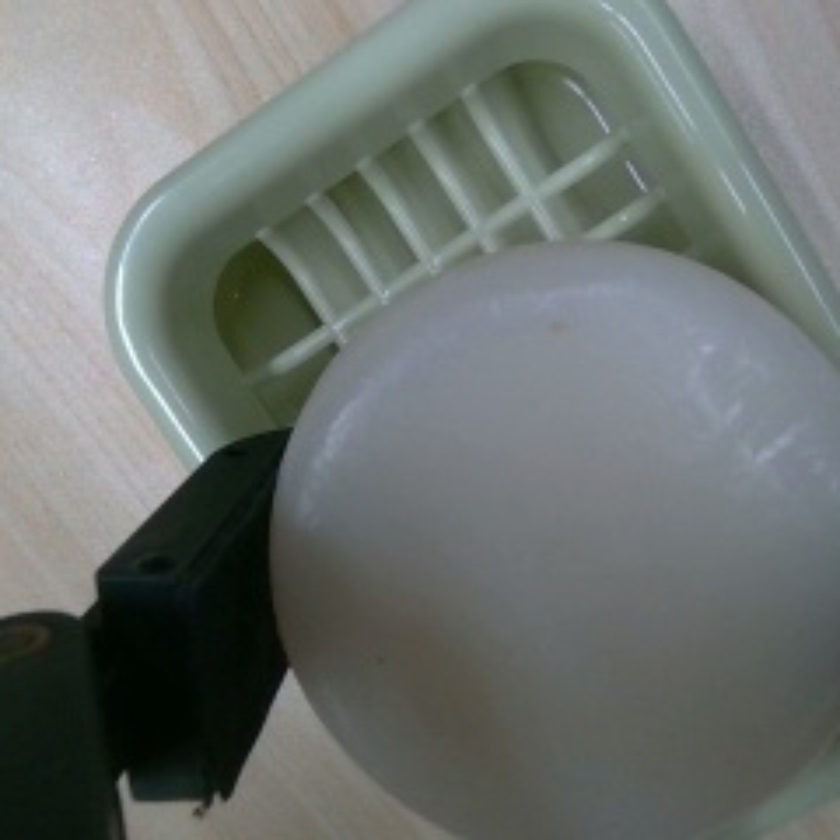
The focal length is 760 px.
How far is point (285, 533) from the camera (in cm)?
7.7
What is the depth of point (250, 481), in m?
0.083
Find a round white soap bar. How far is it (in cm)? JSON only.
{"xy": [586, 533], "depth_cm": 7.2}
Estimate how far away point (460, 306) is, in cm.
7.2
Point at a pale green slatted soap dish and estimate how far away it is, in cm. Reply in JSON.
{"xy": [509, 124], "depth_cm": 10.9}
